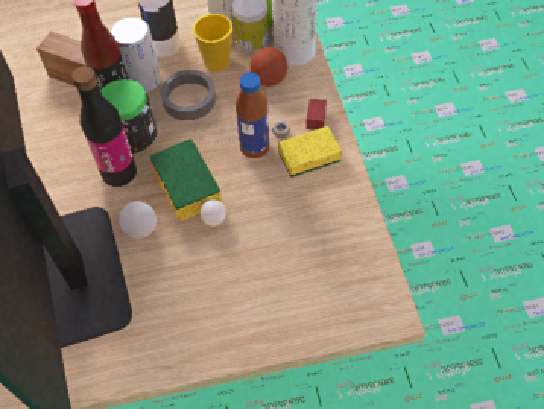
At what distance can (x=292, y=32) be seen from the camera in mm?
1192

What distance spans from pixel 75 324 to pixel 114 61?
0.426m

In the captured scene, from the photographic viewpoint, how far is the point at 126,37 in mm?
1139

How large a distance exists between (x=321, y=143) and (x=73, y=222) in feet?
1.363

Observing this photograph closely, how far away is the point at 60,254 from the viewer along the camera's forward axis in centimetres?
93.0

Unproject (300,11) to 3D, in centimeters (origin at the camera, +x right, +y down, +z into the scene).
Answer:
(4.5, -31.7, 115.5)

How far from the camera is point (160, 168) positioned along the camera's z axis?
1.094 m

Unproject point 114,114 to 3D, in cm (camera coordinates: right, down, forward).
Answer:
(-23.2, -13.2, 101.5)

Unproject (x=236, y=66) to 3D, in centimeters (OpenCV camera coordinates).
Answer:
(-6.5, -25.0, 126.4)

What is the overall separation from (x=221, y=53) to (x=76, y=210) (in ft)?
1.218

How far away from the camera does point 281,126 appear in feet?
3.869

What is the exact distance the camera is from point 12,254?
2.377 feet

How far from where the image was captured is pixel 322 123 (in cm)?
116.3

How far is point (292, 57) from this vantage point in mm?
1240

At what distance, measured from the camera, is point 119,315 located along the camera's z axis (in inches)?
39.02

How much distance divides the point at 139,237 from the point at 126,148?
0.143m
